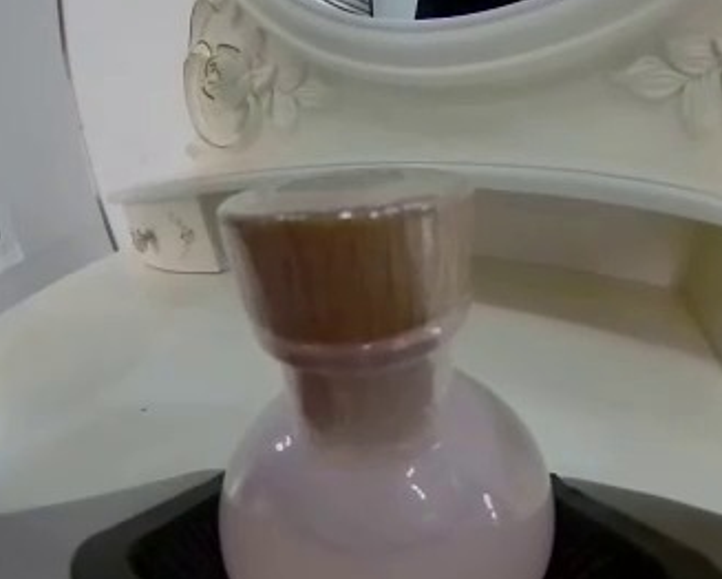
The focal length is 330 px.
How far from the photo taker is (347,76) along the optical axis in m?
0.259

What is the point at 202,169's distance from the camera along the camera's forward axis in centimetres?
40.6

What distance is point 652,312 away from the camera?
0.169 m

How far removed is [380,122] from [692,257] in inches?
10.32

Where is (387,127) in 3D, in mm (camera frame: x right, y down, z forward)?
(21, -138, 269)

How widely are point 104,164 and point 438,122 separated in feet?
2.628

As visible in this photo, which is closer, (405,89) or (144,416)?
(144,416)

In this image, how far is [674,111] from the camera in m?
0.151

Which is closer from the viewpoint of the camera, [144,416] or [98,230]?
[144,416]

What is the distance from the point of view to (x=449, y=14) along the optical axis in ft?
0.750

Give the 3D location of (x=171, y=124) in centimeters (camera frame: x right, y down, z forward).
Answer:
(-26.9, -23.3, 42.1)

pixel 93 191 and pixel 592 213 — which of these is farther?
pixel 93 191

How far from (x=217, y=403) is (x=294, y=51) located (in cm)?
29.5

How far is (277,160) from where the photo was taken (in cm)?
34.6

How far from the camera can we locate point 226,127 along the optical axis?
35.2 cm

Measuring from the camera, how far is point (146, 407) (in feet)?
0.514

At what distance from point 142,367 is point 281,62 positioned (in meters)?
0.289
